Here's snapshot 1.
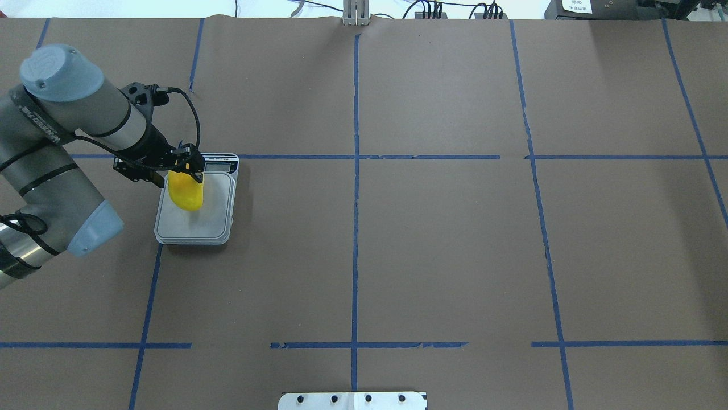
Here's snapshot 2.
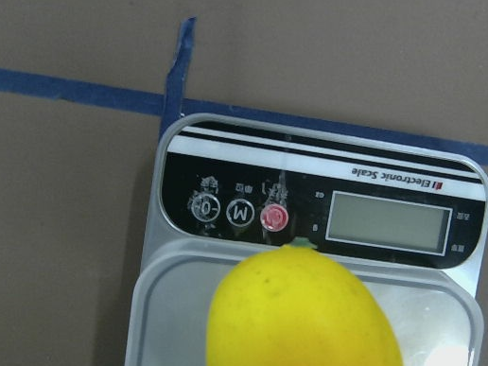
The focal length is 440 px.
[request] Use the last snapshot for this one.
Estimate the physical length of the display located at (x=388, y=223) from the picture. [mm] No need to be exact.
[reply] 55 mm
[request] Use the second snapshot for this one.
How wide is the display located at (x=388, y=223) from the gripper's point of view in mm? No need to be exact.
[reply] 21 mm
